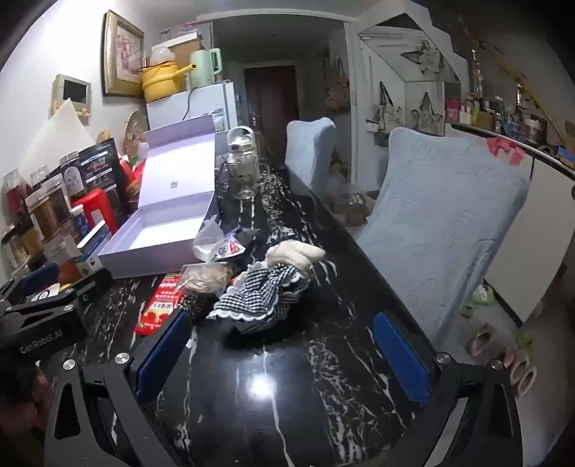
1. Roughly how far is the plush near (x=295, y=252) from the checked cloth near (x=262, y=295) in the actual scene?
2.4 inches
2. Need the farther of the plush near (x=295, y=252) and the point at (x=314, y=376) from the camera.
The plush near (x=295, y=252)
3. What's the additional depth of the point at (x=223, y=97) compared with the point at (x=252, y=412)?
32.3 inches
